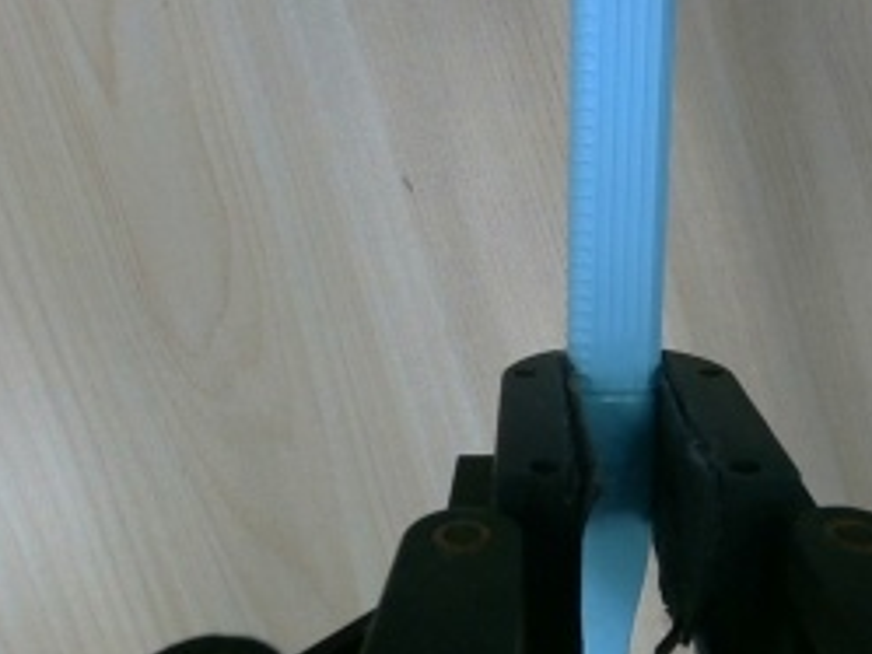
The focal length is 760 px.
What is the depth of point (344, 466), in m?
0.201
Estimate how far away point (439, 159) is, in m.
0.186
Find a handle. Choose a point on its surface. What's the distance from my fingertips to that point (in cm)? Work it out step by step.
Where the fingertips would meet: pixel (614, 411), depth ≈ 11.4 cm
Handle: pixel (618, 204), depth ≈ 8.0 cm
Forward = object depth - fingertip depth = 8.0 - 11.4 = -3.4 cm
Right of the fingertips ≈ -0.2 cm
Down from the fingertips ≈ -2.4 cm
Total distance = √(forward² + right² + down²) = √((-3.4)² + (-0.2)² + (-2.4)²) = 4.2 cm
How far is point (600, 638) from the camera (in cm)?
9.4
